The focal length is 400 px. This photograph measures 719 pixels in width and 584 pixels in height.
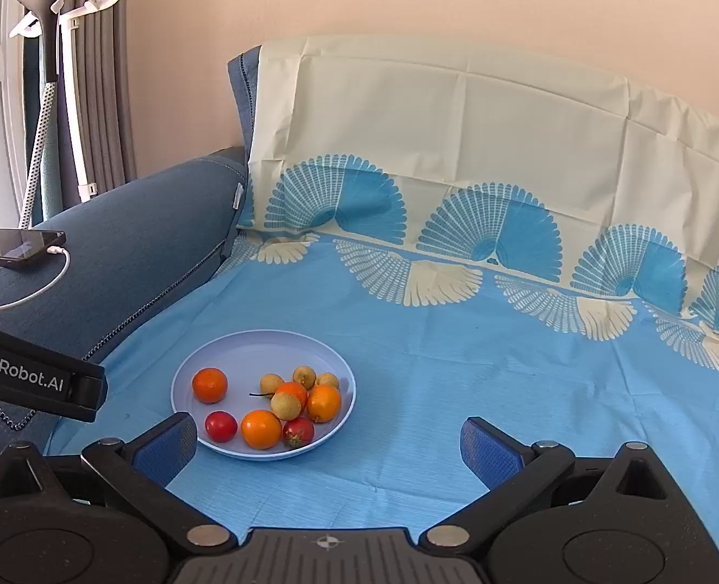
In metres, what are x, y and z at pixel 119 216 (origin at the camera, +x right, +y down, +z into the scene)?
(-0.323, -0.109, 0.479)

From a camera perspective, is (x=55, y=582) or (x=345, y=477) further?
(x=345, y=477)

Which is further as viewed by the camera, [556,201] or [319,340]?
[556,201]

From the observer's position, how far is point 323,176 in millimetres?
703

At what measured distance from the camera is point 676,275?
60.4 centimetres

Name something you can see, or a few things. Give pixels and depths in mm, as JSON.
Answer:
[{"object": "round pale-blue plastic plate", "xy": [236, 355], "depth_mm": 459}]

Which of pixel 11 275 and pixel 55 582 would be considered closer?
pixel 55 582

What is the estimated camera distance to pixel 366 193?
2.312ft

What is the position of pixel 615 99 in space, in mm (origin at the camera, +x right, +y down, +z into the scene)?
(474, -360, 578)

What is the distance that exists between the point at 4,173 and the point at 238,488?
110.8cm

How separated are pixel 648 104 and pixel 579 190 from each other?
248mm

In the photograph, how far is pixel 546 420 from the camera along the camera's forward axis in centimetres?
41.2

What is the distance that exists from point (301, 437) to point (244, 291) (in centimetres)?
30.0

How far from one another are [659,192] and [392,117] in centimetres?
52.3

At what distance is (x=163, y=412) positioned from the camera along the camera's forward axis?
374 millimetres

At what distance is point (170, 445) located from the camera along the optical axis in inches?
4.01

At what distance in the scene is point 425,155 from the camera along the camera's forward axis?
0.678 m

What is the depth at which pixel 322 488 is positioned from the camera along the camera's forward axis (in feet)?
1.066
